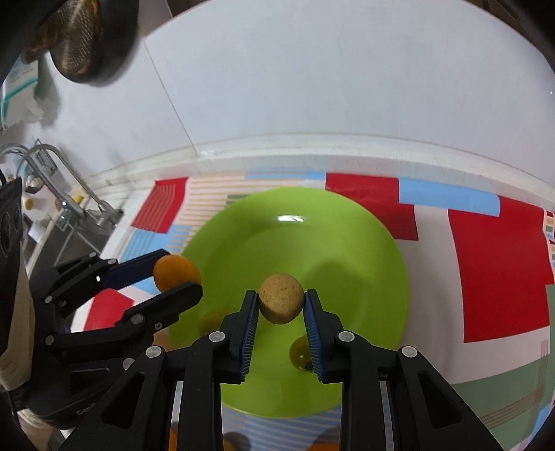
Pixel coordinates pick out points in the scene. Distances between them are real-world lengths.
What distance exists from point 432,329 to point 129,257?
0.37 meters

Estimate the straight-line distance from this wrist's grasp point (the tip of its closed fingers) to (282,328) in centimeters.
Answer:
5.2

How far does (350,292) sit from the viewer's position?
0.17 meters

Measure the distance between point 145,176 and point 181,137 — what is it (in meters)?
0.14

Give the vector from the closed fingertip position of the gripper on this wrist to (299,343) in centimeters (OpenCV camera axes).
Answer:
(1.2, 3.5, 0.5)

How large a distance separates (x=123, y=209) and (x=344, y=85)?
434 millimetres

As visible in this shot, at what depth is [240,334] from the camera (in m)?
0.08

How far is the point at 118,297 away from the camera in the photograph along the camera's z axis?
8.61 inches

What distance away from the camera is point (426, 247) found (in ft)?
0.59

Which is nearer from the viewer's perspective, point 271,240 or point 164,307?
point 164,307

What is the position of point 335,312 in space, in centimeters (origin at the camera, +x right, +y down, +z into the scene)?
(4.5, 6.0, 16.3)

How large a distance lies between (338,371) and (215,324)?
11.4cm

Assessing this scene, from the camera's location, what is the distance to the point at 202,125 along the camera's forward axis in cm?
24.0

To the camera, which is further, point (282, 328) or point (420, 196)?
point (420, 196)

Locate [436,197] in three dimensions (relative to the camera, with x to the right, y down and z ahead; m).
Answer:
(0.181, -0.047, 0.197)

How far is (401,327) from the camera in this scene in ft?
0.42

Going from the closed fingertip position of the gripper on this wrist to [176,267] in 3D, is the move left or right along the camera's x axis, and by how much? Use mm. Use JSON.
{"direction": "left", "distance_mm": 72}

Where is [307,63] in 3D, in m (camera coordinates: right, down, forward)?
(0.025, -0.167, 0.152)

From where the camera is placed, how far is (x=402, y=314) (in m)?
0.14

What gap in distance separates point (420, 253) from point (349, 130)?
15.0cm

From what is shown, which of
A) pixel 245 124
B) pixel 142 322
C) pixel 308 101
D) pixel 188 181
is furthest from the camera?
pixel 188 181

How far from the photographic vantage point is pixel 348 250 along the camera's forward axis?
0.19 meters

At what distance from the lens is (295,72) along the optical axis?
0.16 meters

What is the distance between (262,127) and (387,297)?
22.3 cm

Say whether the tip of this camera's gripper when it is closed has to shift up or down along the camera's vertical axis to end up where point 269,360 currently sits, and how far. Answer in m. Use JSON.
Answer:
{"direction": "down", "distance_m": 0.061}

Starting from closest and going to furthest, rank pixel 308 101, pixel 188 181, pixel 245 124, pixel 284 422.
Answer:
1. pixel 284 422
2. pixel 308 101
3. pixel 245 124
4. pixel 188 181

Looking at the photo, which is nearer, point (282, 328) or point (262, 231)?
point (282, 328)
